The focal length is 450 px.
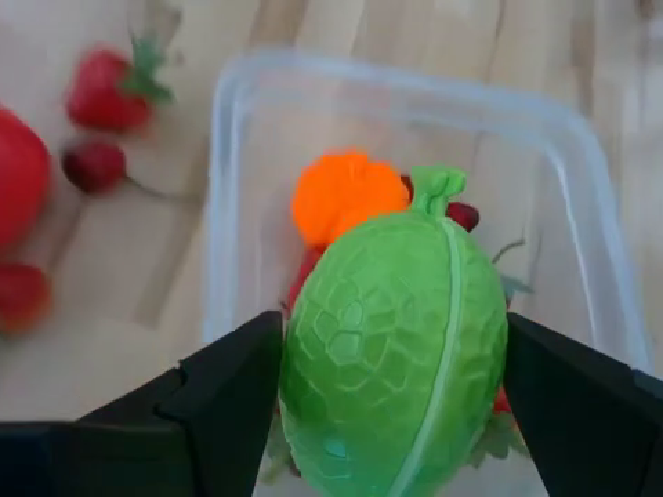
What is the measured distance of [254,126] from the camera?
228mm

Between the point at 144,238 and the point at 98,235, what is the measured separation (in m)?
0.018

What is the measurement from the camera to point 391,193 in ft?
0.618

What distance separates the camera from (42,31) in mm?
209

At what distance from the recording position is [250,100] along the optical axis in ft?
0.758

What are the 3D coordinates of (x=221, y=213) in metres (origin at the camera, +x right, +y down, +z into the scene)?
(-0.051, -0.016, 0.209)

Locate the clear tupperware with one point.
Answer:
[224,207]

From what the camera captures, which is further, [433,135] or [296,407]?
[433,135]

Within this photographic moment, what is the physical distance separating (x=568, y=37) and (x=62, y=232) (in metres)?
0.356

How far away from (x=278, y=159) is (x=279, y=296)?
2.74 inches

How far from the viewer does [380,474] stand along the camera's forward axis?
0.087m

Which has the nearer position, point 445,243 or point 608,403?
point 608,403

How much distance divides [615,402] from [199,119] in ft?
0.678

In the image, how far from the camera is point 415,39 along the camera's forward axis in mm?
280

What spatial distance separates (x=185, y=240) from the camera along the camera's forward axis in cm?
20.0

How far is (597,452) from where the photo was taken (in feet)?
0.221

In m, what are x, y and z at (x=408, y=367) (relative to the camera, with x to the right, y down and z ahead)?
(0.015, 0.023, 0.085)

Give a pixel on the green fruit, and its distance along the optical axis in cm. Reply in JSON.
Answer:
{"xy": [397, 351], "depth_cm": 8.6}

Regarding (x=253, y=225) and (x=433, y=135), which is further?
(x=433, y=135)
